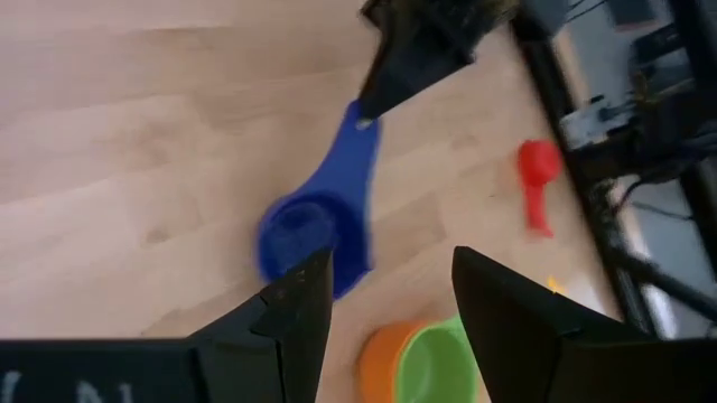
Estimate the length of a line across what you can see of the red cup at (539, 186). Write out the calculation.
True size ≈ 12.5 cm
Edges: (539, 139), (539, 235)
Size in the image = 235 − 139 = 96 px
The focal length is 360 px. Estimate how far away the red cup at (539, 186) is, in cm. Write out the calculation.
Distance from the camera = focal length × true size / size in the image = 360 × 12.5 / 96 = 46.9 cm
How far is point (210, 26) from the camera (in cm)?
27.6
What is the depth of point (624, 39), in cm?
307.7
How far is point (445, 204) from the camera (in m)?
0.38
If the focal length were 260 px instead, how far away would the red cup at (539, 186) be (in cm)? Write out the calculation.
Distance from the camera = focal length × true size / size in the image = 260 × 12.5 / 96 = 33.9 cm
